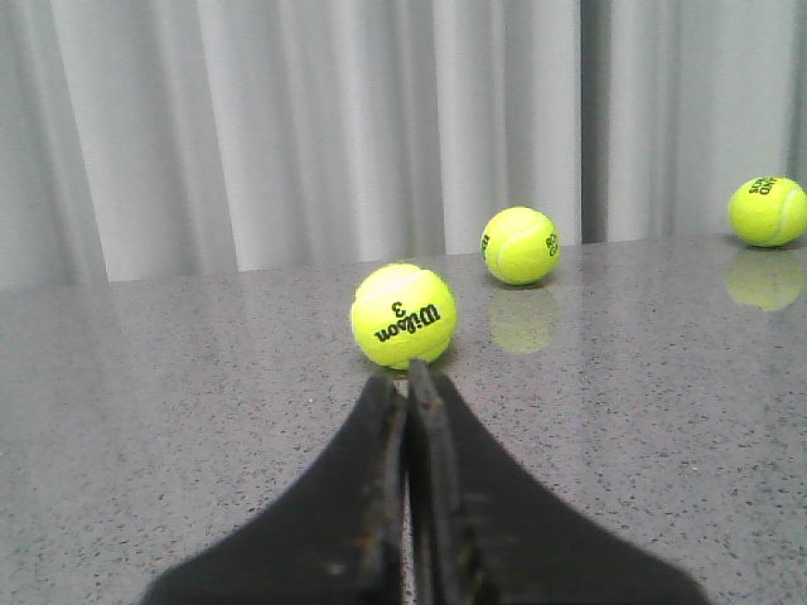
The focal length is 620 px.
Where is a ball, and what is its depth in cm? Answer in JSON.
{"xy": [405, 309], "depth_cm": 37.0}
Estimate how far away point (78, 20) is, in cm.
60.5
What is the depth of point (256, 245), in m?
0.674
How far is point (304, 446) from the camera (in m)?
0.322
